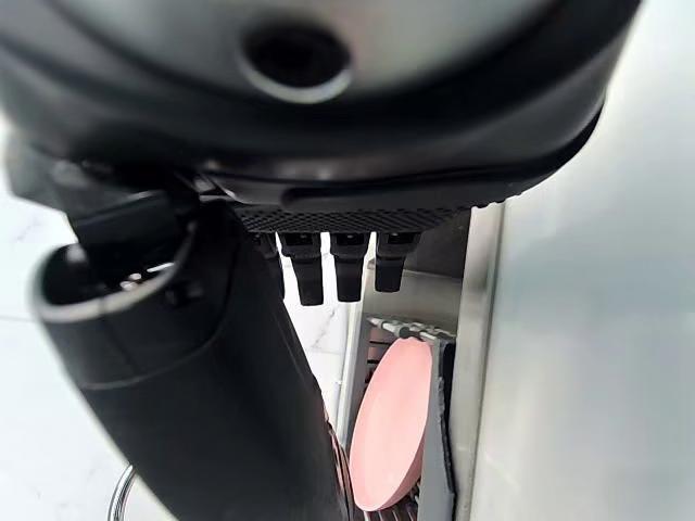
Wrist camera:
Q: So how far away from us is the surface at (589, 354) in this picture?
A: Maybe 10.6 centimeters.
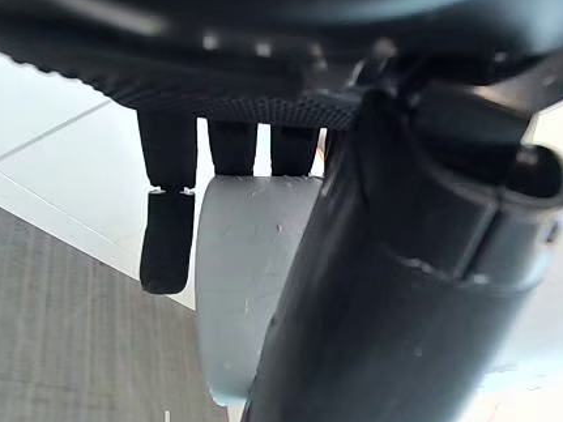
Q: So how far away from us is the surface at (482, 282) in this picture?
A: Maybe 4.6 centimeters.
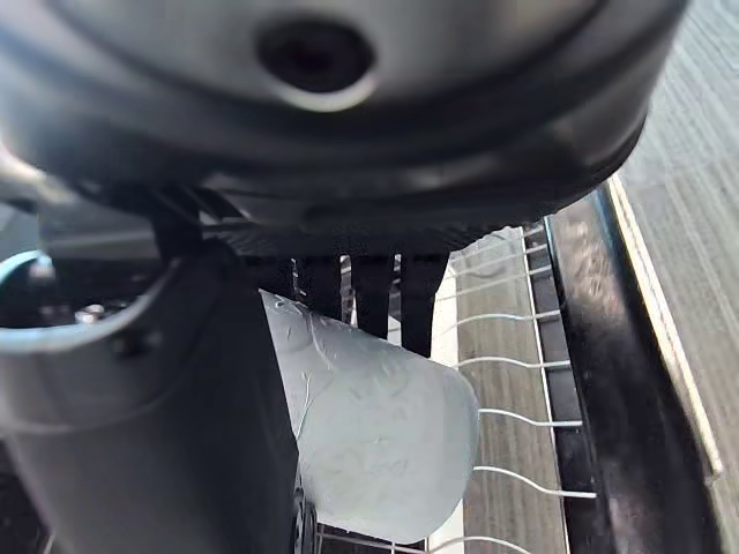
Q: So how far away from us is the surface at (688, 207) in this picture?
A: Maybe 64.5 centimeters.
